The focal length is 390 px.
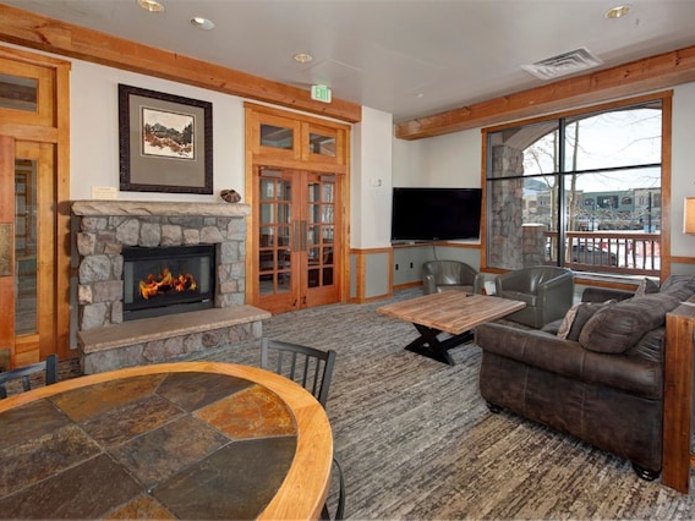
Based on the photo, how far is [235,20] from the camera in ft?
11.1

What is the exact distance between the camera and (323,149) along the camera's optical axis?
228 inches

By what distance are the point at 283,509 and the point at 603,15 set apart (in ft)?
13.8

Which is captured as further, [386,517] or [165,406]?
[386,517]

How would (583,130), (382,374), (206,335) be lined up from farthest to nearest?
(583,130) > (206,335) > (382,374)

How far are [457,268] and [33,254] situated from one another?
5116 millimetres

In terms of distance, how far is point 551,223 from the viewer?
567 centimetres

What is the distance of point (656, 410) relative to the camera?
6.19 ft

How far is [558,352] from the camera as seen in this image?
216 centimetres

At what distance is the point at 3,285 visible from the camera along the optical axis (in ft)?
11.1

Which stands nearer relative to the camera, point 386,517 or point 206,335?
point 386,517

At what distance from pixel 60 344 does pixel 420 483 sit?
358 centimetres

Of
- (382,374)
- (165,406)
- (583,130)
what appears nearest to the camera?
(165,406)

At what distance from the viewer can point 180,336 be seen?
3764 millimetres

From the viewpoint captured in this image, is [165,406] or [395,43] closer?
[165,406]

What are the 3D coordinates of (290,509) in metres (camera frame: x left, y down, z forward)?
(0.12, 0.55, 0.85)

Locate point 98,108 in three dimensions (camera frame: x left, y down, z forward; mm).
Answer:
(2423, -1484, 3829)

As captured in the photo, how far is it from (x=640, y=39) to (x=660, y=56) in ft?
1.81

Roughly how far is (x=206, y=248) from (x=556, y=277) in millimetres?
4118

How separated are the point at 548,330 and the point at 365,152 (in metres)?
3.96

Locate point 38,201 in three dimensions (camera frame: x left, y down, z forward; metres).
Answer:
(2.81, -0.54, 3.59)

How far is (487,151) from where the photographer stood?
6.34 meters

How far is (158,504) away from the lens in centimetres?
87
